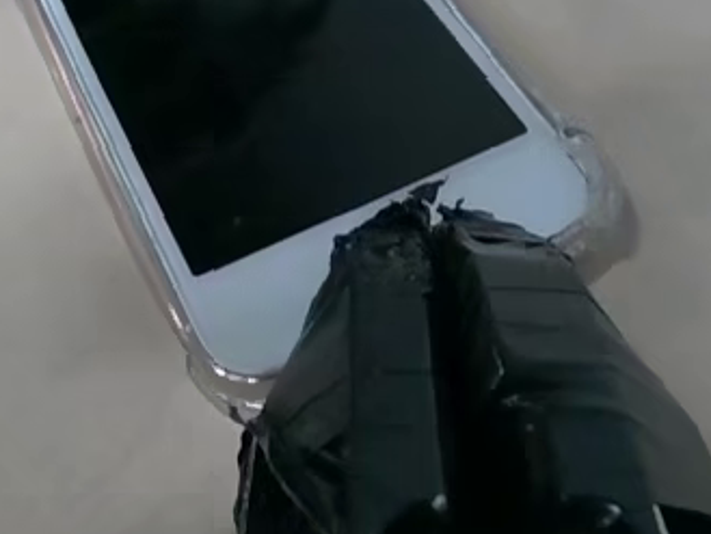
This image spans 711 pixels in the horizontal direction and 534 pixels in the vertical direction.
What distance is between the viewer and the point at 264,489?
6.2 centimetres

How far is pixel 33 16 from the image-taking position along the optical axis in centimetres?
12.7

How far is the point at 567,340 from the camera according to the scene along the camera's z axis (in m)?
0.068

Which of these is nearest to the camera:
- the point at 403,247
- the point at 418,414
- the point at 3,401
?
the point at 418,414

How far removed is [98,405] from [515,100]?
0.065m

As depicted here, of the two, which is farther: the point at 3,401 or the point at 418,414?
the point at 3,401

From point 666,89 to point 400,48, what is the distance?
36mm

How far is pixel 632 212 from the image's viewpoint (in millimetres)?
103

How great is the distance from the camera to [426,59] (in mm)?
116

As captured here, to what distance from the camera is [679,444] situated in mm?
63

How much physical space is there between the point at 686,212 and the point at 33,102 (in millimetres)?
90

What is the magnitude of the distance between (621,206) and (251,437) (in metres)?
0.057

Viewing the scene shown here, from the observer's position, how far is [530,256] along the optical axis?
8.3cm

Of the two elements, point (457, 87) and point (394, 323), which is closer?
point (394, 323)

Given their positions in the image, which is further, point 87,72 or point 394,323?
point 87,72

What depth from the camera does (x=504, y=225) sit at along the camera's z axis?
9.3cm

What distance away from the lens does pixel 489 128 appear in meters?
0.110

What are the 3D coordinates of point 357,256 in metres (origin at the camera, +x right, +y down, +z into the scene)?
(0.000, -0.001, 0.083)

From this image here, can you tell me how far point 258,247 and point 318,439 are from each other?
49 mm

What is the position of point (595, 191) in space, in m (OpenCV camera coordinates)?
(0.029, -0.009, 0.105)

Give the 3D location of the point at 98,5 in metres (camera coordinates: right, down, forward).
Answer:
(-0.039, -0.039, 0.124)

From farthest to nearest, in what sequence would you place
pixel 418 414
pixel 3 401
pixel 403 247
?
pixel 3 401
pixel 403 247
pixel 418 414

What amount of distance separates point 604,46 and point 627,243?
0.028 m
